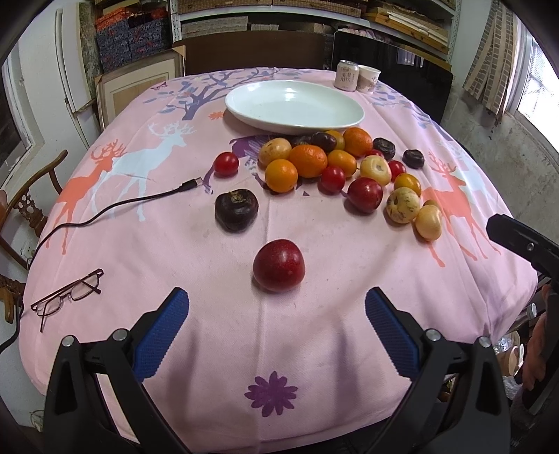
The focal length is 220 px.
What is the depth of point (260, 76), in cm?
52.7
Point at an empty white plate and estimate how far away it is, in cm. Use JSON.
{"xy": [295, 105], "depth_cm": 38.2}
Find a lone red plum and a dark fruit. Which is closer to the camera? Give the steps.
Lone red plum: at (278, 265), depth ≈ 14.9 cm
Dark fruit: at (237, 210), depth ≈ 19.8 cm
Depths: 14.9 < 19.8
Closer: lone red plum
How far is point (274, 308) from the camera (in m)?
0.163
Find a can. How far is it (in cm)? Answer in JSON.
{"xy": [347, 75], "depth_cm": 46.3}
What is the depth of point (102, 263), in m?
0.171
